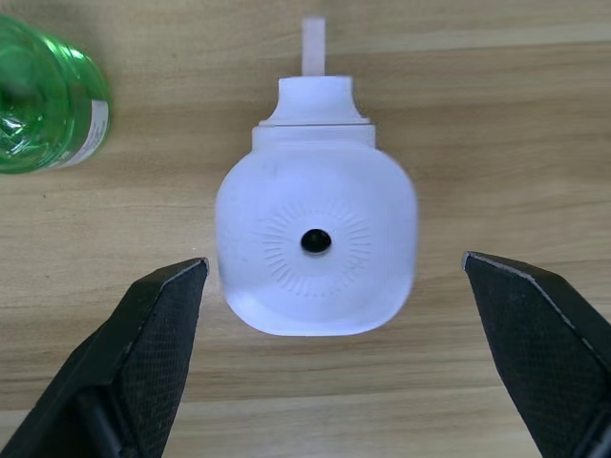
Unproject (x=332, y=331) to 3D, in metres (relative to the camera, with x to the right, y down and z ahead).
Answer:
(0.007, 0.027, 0.098)

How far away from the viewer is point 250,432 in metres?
0.17

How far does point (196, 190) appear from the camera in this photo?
0.14 m

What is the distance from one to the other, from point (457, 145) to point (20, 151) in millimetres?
141

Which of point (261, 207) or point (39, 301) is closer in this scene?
point (261, 207)

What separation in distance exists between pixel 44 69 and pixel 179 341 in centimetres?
8.5

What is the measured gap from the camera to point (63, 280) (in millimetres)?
149

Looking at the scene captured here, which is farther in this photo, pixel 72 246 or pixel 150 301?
pixel 72 246

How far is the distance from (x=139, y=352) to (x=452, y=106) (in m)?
0.13

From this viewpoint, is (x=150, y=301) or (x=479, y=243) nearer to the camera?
(x=150, y=301)

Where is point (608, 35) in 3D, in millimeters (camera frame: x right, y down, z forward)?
(107, -69, 130)

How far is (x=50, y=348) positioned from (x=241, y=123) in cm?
12.5

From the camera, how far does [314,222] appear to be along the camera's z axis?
0.304ft

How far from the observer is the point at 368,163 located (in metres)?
0.09

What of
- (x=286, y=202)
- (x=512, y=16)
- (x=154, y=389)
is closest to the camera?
(x=154, y=389)

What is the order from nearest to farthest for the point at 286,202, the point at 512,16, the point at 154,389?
the point at 154,389, the point at 286,202, the point at 512,16

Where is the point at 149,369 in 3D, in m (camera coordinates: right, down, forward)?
(-0.028, 0.025, 0.066)

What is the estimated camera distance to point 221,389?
160 millimetres

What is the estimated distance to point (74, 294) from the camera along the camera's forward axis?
150mm

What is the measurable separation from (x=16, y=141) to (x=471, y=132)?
14.6 centimetres

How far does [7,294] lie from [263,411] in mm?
117

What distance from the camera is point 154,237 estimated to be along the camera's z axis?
0.478ft

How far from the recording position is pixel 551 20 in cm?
13.0
